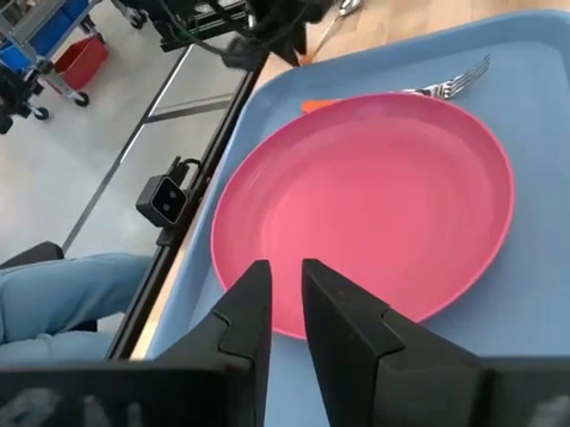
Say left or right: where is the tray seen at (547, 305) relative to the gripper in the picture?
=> right
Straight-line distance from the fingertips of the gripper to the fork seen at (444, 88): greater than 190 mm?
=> yes
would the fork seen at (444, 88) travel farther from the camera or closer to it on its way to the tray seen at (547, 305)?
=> closer
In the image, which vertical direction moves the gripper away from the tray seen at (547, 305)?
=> up
